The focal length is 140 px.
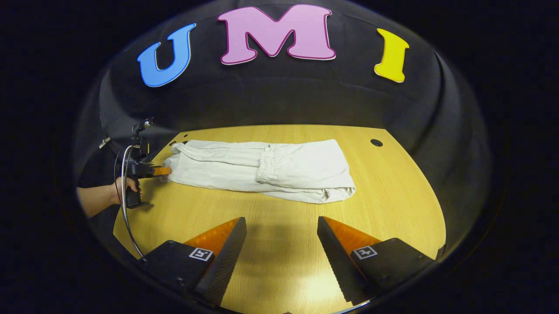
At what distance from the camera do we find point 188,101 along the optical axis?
45.1 cm

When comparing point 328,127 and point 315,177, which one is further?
point 328,127

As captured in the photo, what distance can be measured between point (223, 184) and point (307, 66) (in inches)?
19.31

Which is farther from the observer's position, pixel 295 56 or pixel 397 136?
pixel 397 136

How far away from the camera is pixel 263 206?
1.065 feet

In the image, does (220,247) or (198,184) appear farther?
(198,184)

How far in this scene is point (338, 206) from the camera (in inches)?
12.23

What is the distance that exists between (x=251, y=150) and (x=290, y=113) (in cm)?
24.5

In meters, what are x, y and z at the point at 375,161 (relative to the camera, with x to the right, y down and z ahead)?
(0.338, 0.004, 0.412)

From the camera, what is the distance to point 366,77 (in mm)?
344

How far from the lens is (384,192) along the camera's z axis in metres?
0.318

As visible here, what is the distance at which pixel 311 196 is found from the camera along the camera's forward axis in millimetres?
332

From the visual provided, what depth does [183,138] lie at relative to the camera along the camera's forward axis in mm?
600

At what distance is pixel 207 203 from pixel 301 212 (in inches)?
9.83

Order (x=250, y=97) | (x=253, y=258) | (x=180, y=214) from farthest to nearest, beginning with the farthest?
(x=250, y=97)
(x=180, y=214)
(x=253, y=258)

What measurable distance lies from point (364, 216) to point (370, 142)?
365mm

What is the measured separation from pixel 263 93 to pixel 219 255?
521 mm

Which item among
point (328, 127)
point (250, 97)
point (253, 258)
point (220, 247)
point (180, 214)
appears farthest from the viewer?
point (328, 127)

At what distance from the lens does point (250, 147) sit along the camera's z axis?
456 millimetres

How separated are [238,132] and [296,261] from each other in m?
0.566

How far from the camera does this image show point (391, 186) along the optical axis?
13.02 inches

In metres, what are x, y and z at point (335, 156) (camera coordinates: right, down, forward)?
(0.166, -0.014, 0.399)

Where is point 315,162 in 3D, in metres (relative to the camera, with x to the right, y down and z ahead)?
(0.098, 0.005, 0.382)
